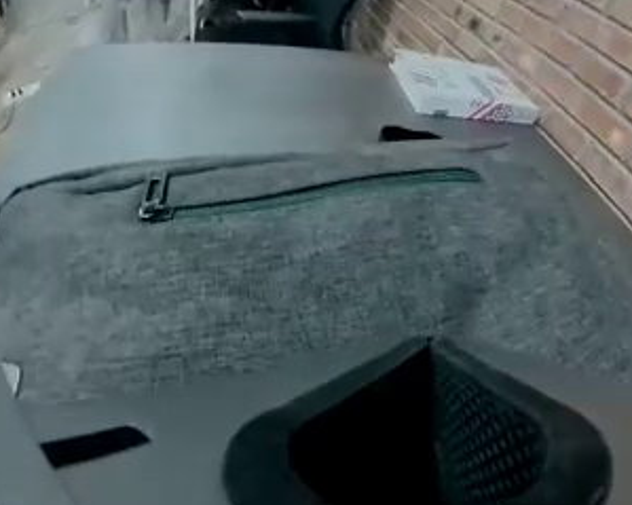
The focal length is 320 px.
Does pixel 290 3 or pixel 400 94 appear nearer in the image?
pixel 400 94

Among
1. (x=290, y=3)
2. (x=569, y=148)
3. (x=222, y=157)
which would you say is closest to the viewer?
(x=222, y=157)

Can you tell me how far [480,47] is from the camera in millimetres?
558

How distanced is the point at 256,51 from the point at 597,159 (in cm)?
59.9

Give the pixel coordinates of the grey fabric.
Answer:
(303, 252)

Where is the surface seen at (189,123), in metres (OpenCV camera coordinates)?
(-0.152, -0.139, 0.358)

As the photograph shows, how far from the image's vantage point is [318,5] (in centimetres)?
102.3

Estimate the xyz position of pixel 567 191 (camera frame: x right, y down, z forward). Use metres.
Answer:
(0.358, -0.077, 0.359)

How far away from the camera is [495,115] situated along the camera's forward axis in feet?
1.447

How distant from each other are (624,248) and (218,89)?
59.7 centimetres

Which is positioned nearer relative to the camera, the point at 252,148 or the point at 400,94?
the point at 252,148

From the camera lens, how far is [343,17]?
3.103 ft

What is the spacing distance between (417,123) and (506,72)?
0.314m

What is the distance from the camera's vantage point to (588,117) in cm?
35.3

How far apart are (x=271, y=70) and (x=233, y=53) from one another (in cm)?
8.4

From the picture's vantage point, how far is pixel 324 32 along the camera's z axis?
0.997 metres

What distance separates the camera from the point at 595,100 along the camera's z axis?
1.089 feet

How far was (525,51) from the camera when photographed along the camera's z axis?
1.447 feet
